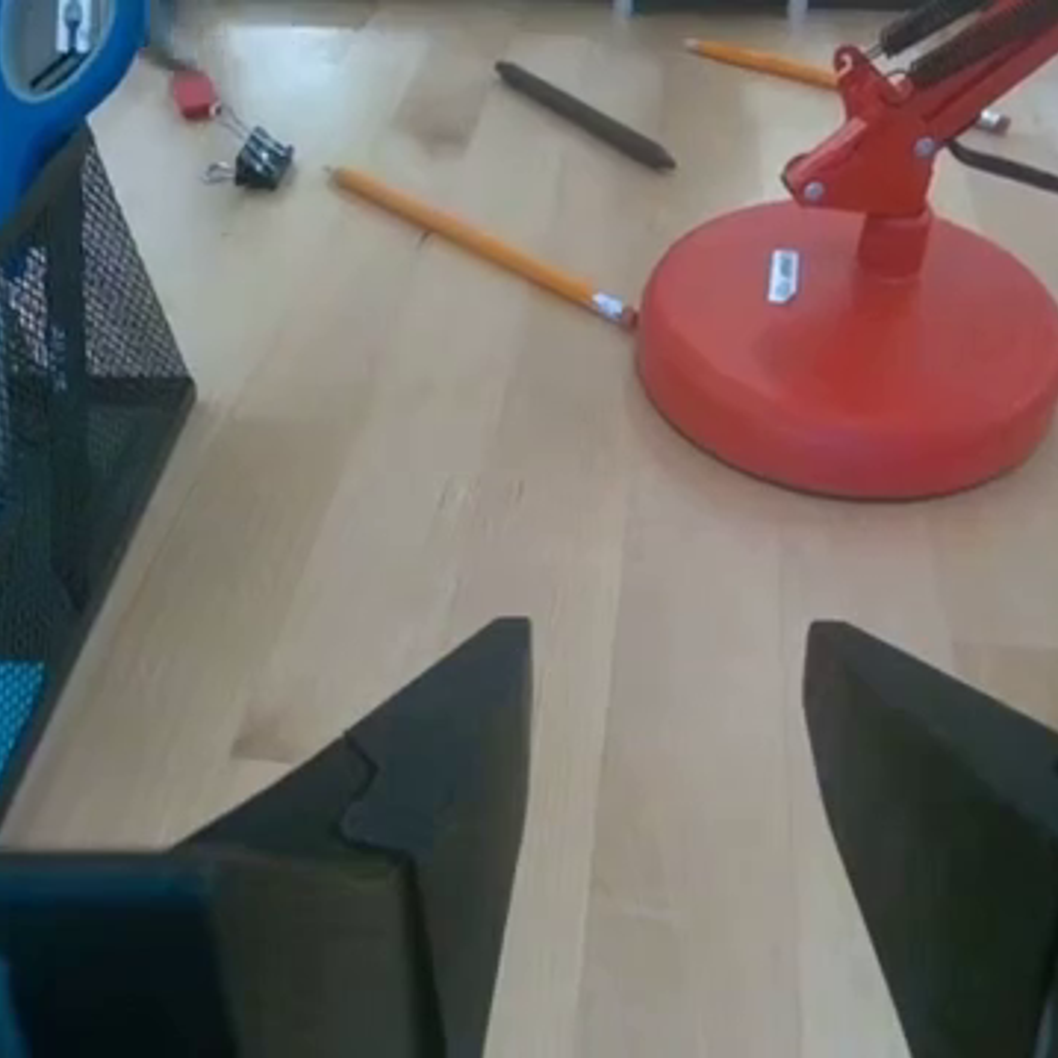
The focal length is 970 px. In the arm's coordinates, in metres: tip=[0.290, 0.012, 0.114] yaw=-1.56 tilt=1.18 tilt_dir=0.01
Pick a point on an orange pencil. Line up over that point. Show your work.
Orange pencil: pixel (564, 284)
Where the gripper would land: below the image
Offset right in the image ~ -0.016 m
Offset up in the image ~ 0.274 m
Image right, in the arm's axes = (cos(yaw), sin(yaw)) = (cos(-1.56), sin(-1.56)) = (0.011, -1.000)
Image up, in the arm's axes = (-sin(yaw), cos(yaw)) = (1.000, 0.011)
Move = offset right * image right + offset up * image up = -0.016 * (0.011, -1.000) + 0.274 * (1.000, 0.011) = (0.274, 0.019) m
Target = tip + move = (0.290, 0.012) + (0.274, 0.019) = (0.564, 0.031) m
Distance to move = sqrt(0.274**2 + 0.019**2) = 0.275 m
Lined up before the move (within 0.02 m)? 0.275 >= 0.02, so no
